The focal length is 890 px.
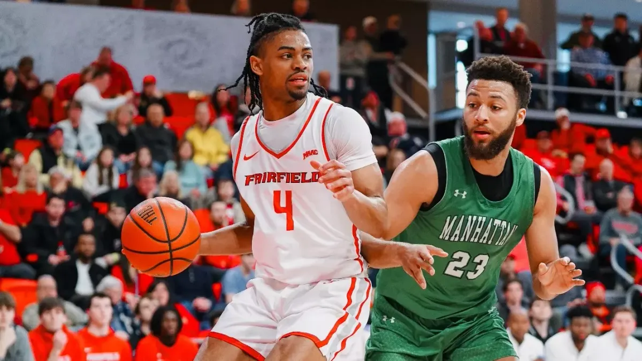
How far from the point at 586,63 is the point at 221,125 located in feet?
23.9

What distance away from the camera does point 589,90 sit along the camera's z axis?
14547 mm

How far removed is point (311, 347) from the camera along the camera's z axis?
355 centimetres

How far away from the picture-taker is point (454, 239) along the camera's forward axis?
4.10m

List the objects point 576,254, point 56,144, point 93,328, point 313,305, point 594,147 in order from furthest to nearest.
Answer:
point 594,147
point 576,254
point 56,144
point 93,328
point 313,305

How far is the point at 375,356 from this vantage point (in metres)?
4.09

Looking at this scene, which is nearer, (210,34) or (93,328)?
(93,328)

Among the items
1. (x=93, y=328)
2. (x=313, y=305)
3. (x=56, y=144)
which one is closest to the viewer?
(x=313, y=305)

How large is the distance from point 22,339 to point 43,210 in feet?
6.43

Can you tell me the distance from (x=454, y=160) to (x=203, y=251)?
1.26m

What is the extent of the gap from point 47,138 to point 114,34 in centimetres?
218

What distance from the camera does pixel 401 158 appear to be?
10.5m

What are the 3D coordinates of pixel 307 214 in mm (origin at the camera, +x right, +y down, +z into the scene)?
(-56, 146, 3791)

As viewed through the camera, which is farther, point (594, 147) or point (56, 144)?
point (594, 147)

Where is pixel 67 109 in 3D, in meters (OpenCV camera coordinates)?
(-2.85, -0.79, 9.95)

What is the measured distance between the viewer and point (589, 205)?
11906 mm

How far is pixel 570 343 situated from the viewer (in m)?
8.69

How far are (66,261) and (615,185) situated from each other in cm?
743

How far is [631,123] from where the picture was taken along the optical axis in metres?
14.9

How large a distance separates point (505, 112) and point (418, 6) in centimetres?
1448

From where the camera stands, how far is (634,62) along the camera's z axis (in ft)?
50.2

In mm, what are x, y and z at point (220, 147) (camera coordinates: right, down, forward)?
(-1174, -380, 10312)

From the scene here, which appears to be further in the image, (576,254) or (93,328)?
(576,254)
